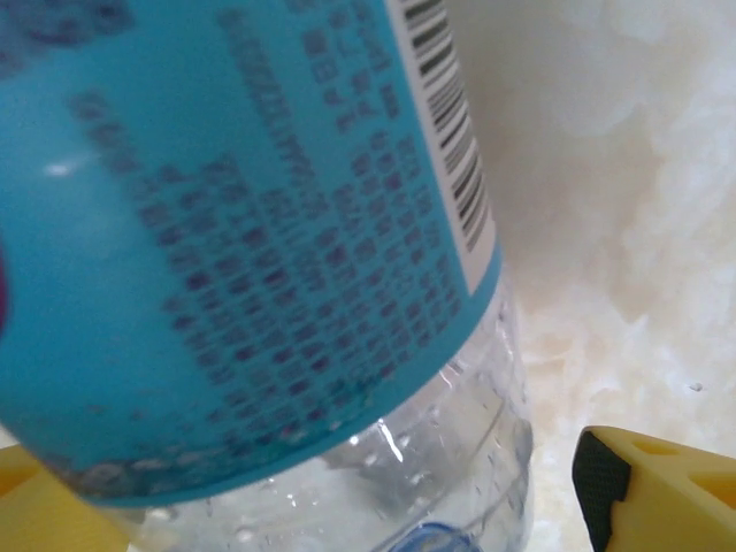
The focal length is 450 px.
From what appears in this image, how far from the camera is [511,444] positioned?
149mm

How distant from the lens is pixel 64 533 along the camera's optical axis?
0.220 ft

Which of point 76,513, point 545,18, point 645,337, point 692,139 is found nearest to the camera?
point 76,513

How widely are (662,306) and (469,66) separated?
0.334 feet

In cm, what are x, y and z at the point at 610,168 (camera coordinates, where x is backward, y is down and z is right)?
(-12.3, -3.0, 6.8)

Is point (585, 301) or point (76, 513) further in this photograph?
point (585, 301)

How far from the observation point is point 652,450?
80 mm

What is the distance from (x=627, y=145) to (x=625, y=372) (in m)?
0.08

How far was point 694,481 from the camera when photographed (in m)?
0.07

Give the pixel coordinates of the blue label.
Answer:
[230,230]

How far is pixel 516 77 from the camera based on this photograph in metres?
0.11

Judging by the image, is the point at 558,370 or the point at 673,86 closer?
the point at 673,86

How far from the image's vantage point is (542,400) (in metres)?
0.15

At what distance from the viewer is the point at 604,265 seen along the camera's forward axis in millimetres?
134

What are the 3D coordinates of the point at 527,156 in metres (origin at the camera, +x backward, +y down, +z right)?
(-0.115, -0.031, 0.043)

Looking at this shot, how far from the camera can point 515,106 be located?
0.11 metres

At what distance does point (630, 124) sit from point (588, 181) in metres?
0.02
